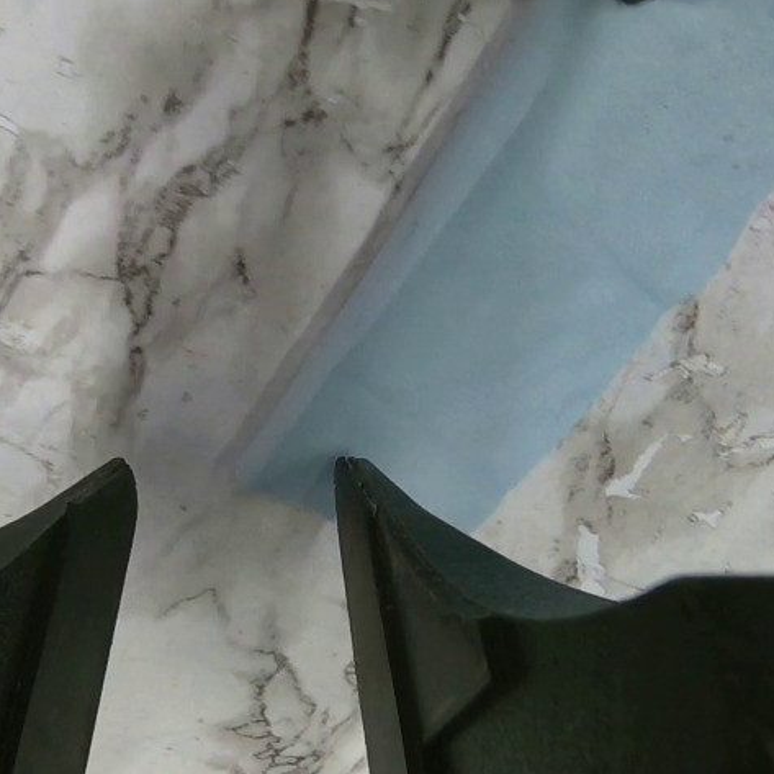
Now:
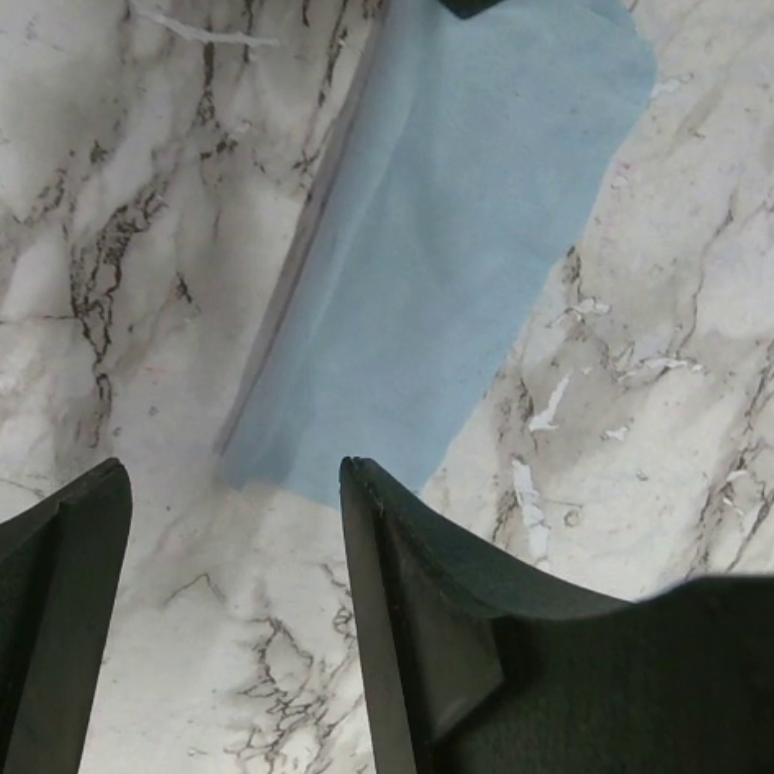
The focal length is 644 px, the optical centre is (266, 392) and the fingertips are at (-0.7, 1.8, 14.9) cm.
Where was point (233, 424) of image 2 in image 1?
[262, 424]
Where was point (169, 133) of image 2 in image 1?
[253, 92]
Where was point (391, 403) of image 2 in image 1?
[449, 434]
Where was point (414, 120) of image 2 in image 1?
[538, 113]
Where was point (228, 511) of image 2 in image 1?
[248, 523]
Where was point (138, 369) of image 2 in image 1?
[177, 348]
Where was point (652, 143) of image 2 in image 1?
out of view
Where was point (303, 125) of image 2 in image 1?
[404, 105]
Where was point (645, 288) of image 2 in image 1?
[771, 354]
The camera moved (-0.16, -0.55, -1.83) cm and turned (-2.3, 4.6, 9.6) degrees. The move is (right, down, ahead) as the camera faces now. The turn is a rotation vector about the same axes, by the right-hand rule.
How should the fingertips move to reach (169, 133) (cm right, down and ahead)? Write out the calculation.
Match in image 1: (253, 92)
Lens distortion: small
Corrected for the turn = (253, 92) rotated by (2.3, -4.6, -9.6) degrees = (147, 68)
Parallax in y = 68 - 133 = -65 px
Pixels from centre = 68 - 392 = -324 px
Depth = (focal length × move down - pixels from centre × move ahead) / parallax = (644 × (-0.55) - (-324) × (-1.83)) / (-65) = (-354.2 - 592.92) / (-65) = -947.12 / (-65) = 14.6 cm
Right of the camera = (x - centre x) × depth / focal length = (169 - 266) × 14.6 / 644 = -2.2 cm
Down from the camera = (y - centre y) × depth / focal length = (133 - 392) × 14.6 / 644 = -5.9 cm
From the fingertips = (right, down, depth) - fingertips = (-2.2, -5.9, 14.6) - (-0.7, 1.8, 14.9) = (-1.5, -7.7, -0.3) cm
Would the fingertips close on that exact spot? no
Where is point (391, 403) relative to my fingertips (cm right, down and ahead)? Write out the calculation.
Match in image 1: (449, 434)
Lens distortion: small
Corrected for the turn = (449, 434) rotated by (2.3, -4.6, -9.6) degrees = (397, 381)
Parallax in y = 381 - 403 = -22 px
Pixels from centre = 381 - 392 = -11 px
Depth = (focal length × move down - pixels from centre × move ahead) / parallax = (644 × (-0.55) - (-11) × (-1.83)) / (-22) = (-354.2 - 20.13) / (-22) = -374.33 / (-22) = 17.0 cm
Right of the camera = (x - centre x) × depth / focal length = (391 - 266) × 17.0 / 644 = 3.3 cm
Down from the camera = (y - centre y) × depth / focal length = (403 - 392) × 17.0 / 644 = 0.3 cm
From the fingertips = (right, down, depth) - fingertips = (3.3, 0.3, 17.0) - (-0.7, 1.8, 14.9) = (4.0, -1.5, 2.1) cm
Would the fingertips close on that exact spot? no
